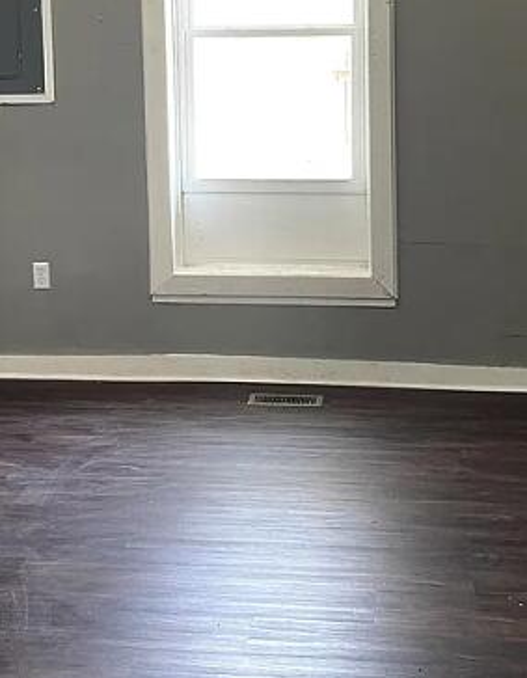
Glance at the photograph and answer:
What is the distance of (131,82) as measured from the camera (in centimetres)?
427

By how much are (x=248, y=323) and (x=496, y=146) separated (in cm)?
113

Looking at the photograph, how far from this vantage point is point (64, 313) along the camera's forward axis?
4.51 metres

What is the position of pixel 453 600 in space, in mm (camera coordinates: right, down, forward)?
(439, 597, 2805)

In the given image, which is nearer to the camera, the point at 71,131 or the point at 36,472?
the point at 36,472

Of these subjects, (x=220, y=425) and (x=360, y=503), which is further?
(x=220, y=425)

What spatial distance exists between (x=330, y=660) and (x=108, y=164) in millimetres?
2330

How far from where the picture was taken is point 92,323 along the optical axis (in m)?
4.51

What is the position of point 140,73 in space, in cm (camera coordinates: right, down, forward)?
(-46, -98, 425)

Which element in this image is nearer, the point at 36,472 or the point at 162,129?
the point at 36,472

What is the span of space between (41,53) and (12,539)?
6.34 feet

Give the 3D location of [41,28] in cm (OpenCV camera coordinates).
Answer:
(-83, -115, 426)

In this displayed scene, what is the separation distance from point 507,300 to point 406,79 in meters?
0.88

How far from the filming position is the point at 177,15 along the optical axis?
427 cm

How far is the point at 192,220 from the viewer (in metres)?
4.48

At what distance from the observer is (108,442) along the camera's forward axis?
152 inches

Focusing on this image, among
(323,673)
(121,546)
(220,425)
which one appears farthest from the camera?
(220,425)

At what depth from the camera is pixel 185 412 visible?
4.13 metres

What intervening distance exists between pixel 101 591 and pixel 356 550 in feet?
2.13

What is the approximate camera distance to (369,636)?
105 inches

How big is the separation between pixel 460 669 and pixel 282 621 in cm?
42

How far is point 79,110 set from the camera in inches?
170

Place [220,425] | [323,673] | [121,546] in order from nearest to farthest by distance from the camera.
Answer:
[323,673], [121,546], [220,425]
